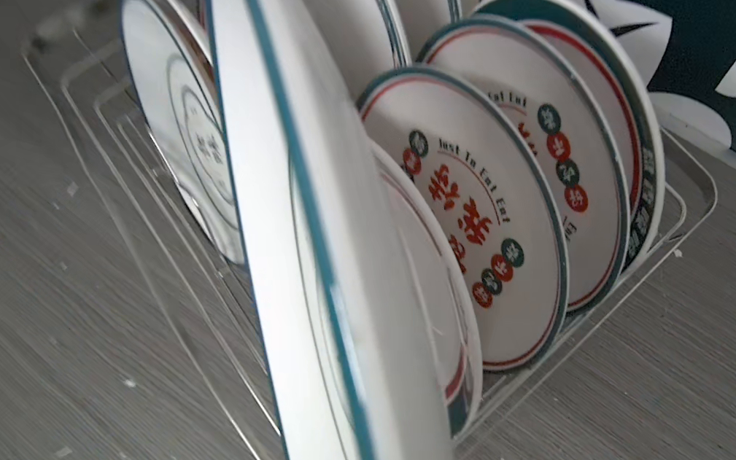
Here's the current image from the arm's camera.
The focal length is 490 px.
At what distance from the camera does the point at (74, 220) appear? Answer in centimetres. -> 46.9 cm
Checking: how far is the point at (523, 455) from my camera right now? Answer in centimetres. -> 34.7 cm
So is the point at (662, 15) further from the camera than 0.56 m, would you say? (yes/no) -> no
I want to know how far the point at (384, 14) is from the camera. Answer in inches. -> 12.3 in
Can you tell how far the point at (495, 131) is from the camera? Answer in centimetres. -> 26.6 cm
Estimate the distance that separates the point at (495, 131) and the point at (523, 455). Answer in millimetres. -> 227 mm
